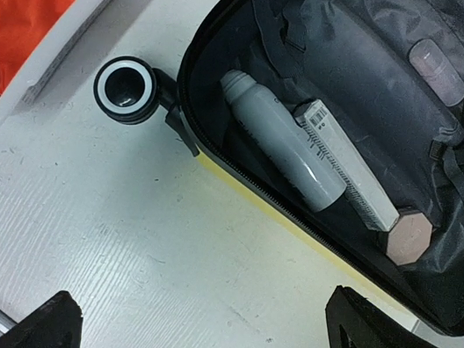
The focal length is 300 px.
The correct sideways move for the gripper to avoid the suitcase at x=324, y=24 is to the left.
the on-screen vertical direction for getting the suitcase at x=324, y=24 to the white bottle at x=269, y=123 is down
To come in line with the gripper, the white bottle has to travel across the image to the left.
